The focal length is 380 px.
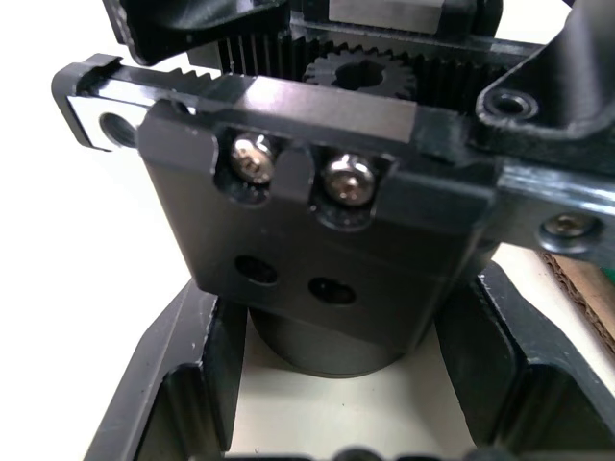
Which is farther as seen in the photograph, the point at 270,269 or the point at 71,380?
the point at 71,380

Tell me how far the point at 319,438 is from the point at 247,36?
7.8 cm

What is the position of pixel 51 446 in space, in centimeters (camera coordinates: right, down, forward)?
(-5.1, 4.4, 7.6)

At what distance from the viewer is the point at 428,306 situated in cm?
5.1

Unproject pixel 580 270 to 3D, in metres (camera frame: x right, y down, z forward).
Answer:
(0.073, 0.010, 0.098)

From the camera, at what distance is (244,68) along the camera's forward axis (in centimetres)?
6.7

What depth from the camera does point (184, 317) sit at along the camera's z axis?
0.066 m

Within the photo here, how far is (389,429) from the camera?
0.080m

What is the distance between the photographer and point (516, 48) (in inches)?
2.35

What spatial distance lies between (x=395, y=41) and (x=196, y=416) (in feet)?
0.231

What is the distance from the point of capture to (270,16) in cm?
6.2

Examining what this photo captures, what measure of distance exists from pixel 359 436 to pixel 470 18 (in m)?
0.082

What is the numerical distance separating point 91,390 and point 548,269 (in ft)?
0.391

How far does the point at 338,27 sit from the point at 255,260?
0.044 m

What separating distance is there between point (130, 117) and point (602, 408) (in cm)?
8.1

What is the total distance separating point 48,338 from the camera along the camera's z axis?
0.090 m

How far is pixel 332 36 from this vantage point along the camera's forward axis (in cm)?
6.4

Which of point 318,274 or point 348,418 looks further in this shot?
point 348,418

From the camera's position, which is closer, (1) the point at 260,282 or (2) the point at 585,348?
(1) the point at 260,282

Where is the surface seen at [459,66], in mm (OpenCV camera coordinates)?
(25, -26, 60)

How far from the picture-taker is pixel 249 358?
90 millimetres
